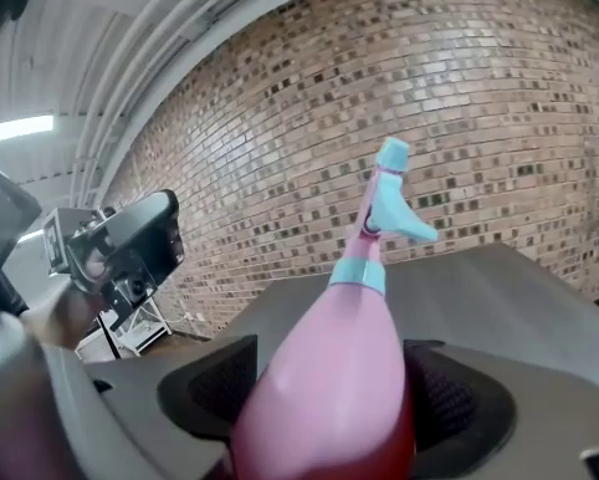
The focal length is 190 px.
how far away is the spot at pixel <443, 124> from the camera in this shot 59.7cm
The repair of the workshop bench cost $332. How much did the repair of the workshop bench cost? It cost $332.
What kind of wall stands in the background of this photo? The background is a wall of exposed brick.
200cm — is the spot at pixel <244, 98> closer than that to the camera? yes
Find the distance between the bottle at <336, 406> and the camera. 4.8cm
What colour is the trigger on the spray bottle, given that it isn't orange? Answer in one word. Blue
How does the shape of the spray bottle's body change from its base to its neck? It is wide and rounded at the base and tapers to a narrow neck.
